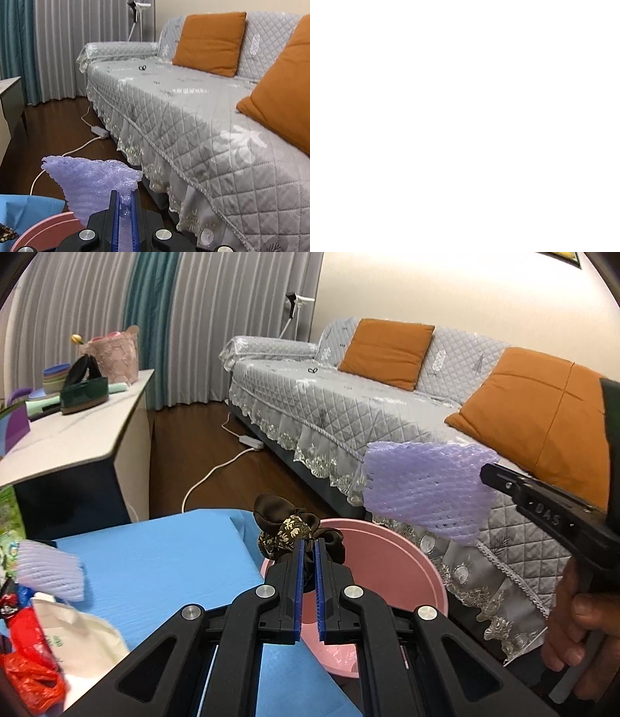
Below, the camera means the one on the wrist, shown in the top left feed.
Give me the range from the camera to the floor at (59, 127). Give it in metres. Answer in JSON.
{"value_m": 1.333}

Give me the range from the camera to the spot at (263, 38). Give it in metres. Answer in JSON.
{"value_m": 0.862}

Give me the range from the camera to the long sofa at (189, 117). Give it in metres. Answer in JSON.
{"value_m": 0.423}

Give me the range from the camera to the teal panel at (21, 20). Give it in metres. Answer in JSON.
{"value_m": 1.479}

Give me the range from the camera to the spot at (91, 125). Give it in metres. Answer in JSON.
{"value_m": 1.386}

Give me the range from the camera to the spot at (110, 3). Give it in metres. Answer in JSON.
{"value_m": 1.872}

